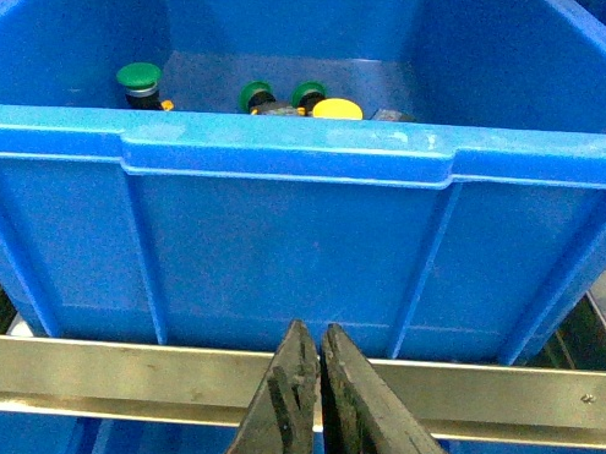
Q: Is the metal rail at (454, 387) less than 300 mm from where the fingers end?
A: Yes.
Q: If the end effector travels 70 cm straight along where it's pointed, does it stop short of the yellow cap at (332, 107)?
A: No.
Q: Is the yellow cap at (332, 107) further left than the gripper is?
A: No.
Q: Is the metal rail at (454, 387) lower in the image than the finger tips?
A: Yes.
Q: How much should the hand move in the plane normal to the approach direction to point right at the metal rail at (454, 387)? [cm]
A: 9.5 to the right, 14.0 down
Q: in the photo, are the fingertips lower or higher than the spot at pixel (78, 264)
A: Lower.
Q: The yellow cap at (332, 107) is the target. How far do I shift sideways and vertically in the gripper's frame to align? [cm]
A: 4.6 to the right, 4.5 down
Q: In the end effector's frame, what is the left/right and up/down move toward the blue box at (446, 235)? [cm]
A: 7.1 to the right, 4.1 down
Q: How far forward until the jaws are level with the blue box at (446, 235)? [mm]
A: 108
